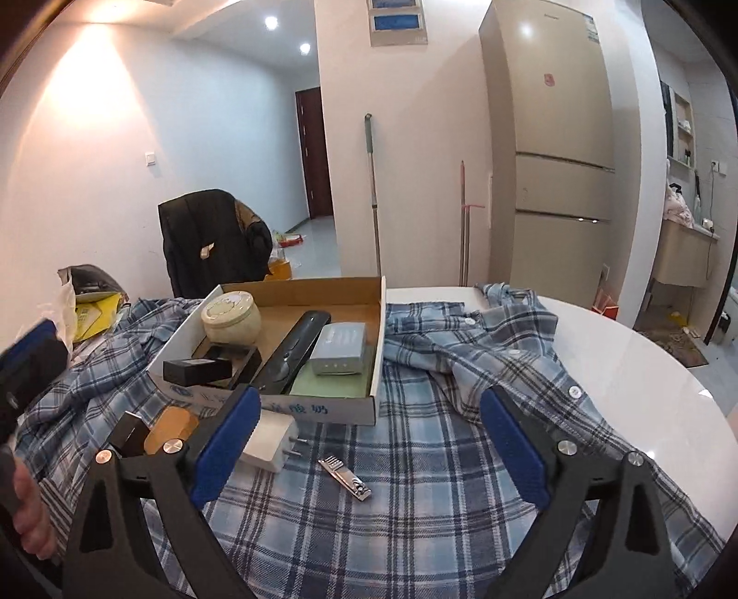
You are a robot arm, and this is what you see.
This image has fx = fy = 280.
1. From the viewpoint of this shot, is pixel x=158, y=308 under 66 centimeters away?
yes
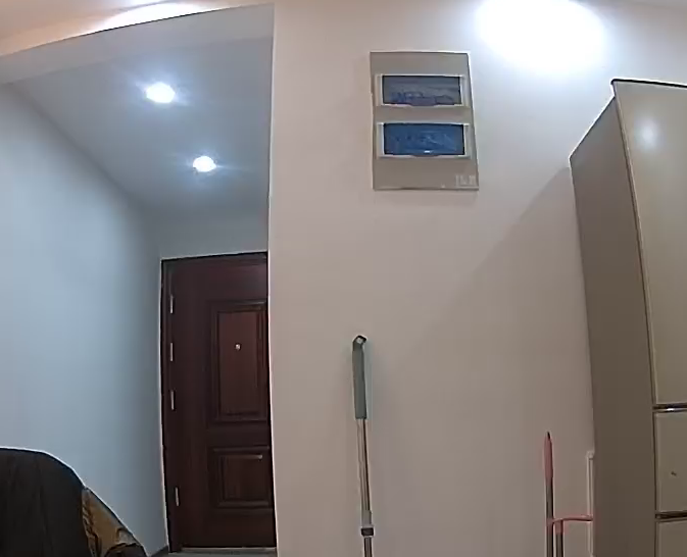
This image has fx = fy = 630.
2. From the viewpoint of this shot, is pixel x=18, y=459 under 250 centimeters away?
yes
